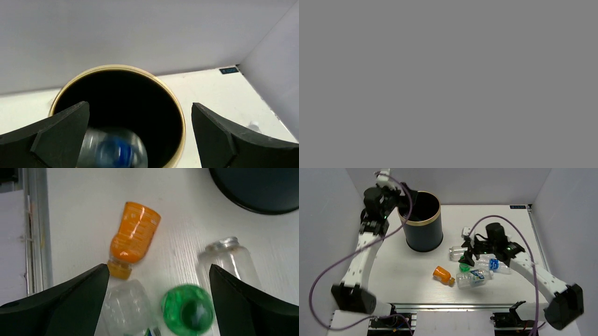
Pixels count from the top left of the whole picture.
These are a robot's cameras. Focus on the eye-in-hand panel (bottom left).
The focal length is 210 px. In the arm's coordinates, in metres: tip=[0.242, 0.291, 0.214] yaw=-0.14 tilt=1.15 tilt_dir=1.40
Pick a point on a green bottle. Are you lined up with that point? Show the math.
Green bottle: at (187, 309)
Where the gripper would land, going straight down: (157, 287)
Gap right in the picture ≈ 0.027 m
Gap up in the picture ≈ -0.031 m
Picture right, in the arm's axes = (cos(yaw), sin(yaw)) = (cos(-0.14), sin(-0.14)) = (0.990, -0.140)
Picture up, in the arm's axes = (-sin(yaw), cos(yaw)) = (0.140, 0.990)
Move = gap right · picture right + gap up · picture up = 0.027 · (0.990, -0.140) + (-0.031) · (0.140, 0.990) = (0.022, -0.034) m
New position = tip + move = (0.242, 0.291) + (0.022, -0.034) = (0.264, 0.257) m
Distance to move = √(0.022² + (-0.034)²) = 0.040 m
Lined up (within 0.02 m)? 0.040 ≥ 0.02, so no
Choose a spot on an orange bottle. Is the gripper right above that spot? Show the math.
Orange bottle: at (133, 236)
Where the gripper would land, going straight down: (157, 287)
Gap right in the picture ≈ -0.037 m
Gap up in the picture ≈ 0.071 m
Picture right, in the arm's axes = (cos(yaw), sin(yaw)) = (cos(-0.14), sin(-0.14)) = (0.990, -0.140)
Picture up, in the arm's axes = (-sin(yaw), cos(yaw)) = (0.140, 0.990)
Move = gap right · picture right + gap up · picture up = -0.037 · (0.990, -0.140) + 0.071 · (0.140, 0.990) = (-0.027, 0.075) m
New position = tip + move = (0.242, 0.291) + (-0.027, 0.075) = (0.215, 0.366) m
Distance to move = √((-0.027)² + 0.075²) = 0.080 m
Lined up (within 0.02 m)? 0.080 ≥ 0.02, so no
